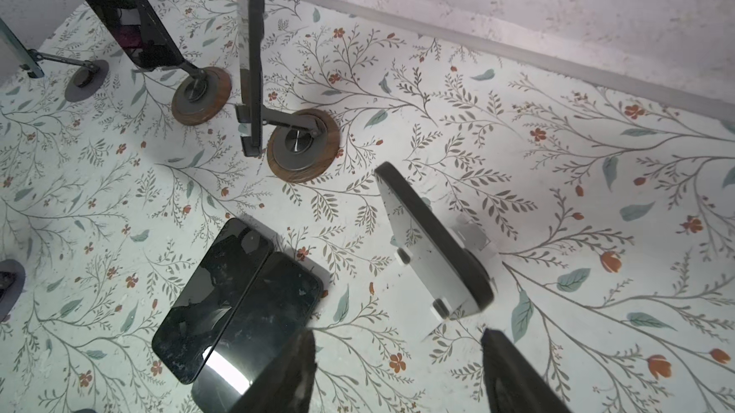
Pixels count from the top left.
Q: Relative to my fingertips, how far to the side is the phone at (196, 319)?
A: 21 cm to the left, more or less.
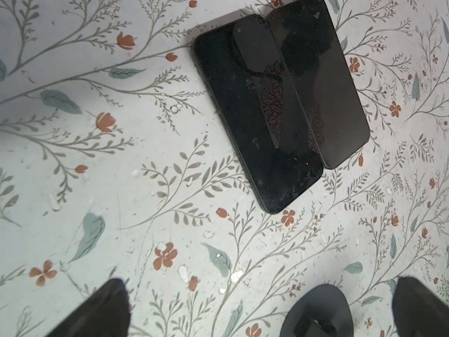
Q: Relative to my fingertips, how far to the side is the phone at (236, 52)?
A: 2 cm to the left, more or less.
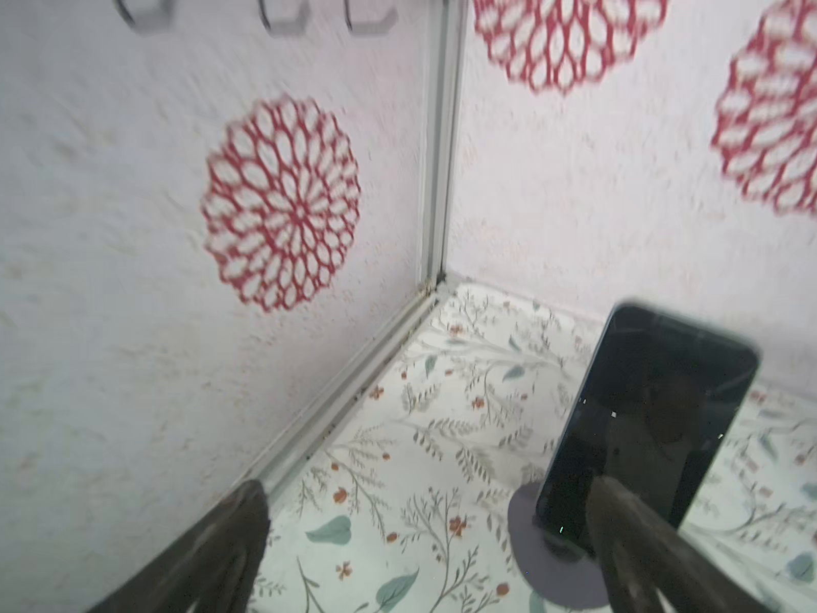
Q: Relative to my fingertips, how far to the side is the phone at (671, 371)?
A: 13 cm to the right, more or less.
